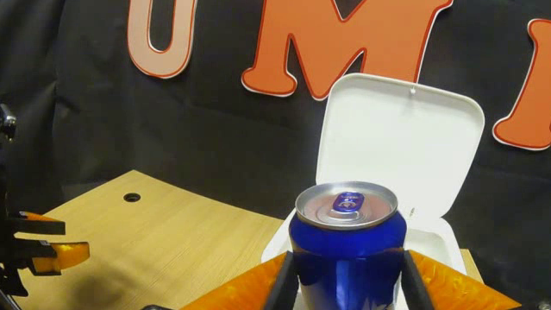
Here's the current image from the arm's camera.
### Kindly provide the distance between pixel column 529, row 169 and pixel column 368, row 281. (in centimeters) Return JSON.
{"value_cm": 52.9}

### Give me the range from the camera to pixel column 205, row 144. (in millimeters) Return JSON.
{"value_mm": 658}

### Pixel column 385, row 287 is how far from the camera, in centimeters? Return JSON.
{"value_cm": 11.6}

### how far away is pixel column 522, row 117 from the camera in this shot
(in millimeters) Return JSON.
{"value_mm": 339}

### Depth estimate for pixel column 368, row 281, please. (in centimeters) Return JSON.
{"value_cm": 11.1}

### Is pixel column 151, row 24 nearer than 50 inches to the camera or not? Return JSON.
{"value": true}

